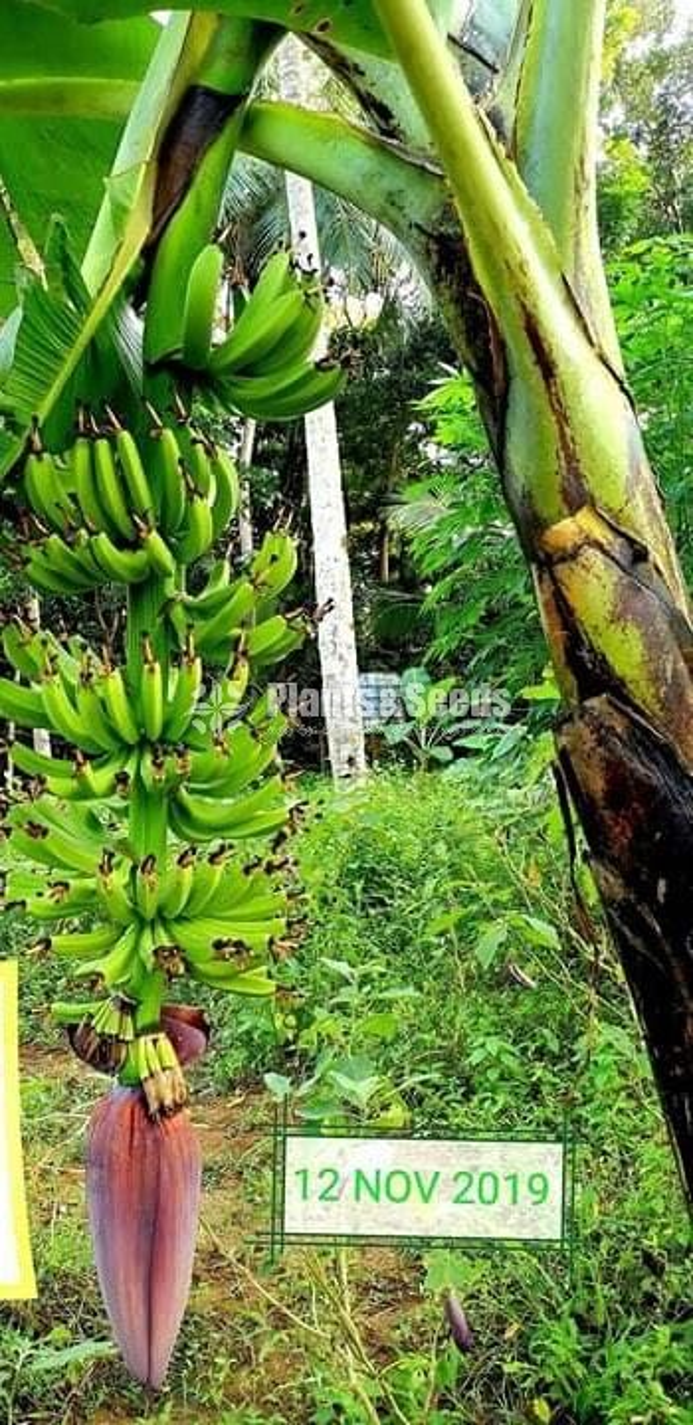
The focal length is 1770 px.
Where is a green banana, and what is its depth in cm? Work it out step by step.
Position in the image: (200, 307)
Opposite edges: (193, 369), (210, 244)
Span in pixels = √((210 - 193)² + (369 - 244)²) = 126 px
True span ≈ 15.4 cm
Depth = focal length · true span / span in pixels = 1770 · 15.4 / 126 = 216.3 cm
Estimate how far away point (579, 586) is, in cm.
211.6
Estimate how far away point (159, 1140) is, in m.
2.01
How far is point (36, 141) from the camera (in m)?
2.62
